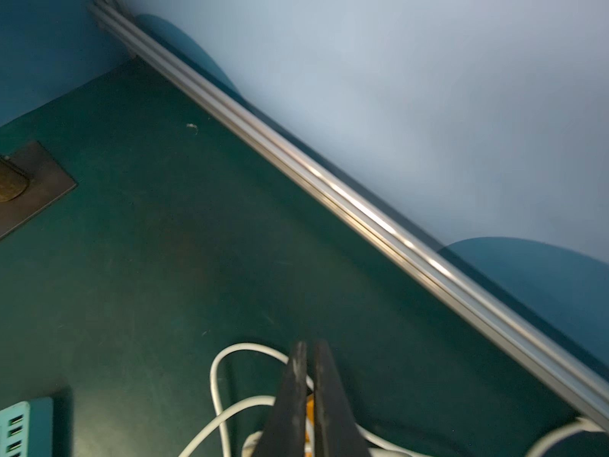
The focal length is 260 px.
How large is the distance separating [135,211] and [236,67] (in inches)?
11.15

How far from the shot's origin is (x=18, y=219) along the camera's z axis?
414 mm

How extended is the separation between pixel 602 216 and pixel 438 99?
0.517ft

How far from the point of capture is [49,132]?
50.0cm

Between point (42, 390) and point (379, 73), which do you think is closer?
point (379, 73)

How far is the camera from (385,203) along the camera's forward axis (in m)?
0.377

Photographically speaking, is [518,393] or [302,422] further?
[518,393]

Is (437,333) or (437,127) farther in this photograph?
(437,333)

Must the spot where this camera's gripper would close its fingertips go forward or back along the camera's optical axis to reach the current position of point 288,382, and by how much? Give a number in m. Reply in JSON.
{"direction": "back", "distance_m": 0.020}

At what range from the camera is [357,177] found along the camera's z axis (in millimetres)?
384

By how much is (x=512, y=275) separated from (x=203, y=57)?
1.894 feet

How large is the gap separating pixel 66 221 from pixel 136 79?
347 mm

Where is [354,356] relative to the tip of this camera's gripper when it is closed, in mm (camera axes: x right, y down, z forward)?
(66, 114, 255)

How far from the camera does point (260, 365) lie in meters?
0.345

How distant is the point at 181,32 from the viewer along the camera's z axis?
0.458m

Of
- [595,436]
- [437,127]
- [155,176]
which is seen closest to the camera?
[437,127]

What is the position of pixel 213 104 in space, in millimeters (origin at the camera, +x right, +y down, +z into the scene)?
(-158, -202, 435)

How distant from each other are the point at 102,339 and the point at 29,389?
86 mm

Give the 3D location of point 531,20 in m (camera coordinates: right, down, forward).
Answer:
(0.149, -0.127, 0.161)

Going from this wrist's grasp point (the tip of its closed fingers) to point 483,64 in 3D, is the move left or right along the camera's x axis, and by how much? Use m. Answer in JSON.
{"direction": "right", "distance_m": 0.139}

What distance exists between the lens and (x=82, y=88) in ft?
1.832

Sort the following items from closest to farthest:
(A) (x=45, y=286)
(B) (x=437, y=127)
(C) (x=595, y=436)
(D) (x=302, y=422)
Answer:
(D) (x=302, y=422) < (B) (x=437, y=127) < (C) (x=595, y=436) < (A) (x=45, y=286)

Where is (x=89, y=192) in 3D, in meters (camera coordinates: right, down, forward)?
(-0.376, -0.060, 0.445)

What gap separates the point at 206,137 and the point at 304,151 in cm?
21.6

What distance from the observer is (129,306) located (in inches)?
14.53

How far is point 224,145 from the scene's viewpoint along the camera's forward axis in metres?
0.501

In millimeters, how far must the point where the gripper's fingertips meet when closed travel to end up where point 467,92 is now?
238
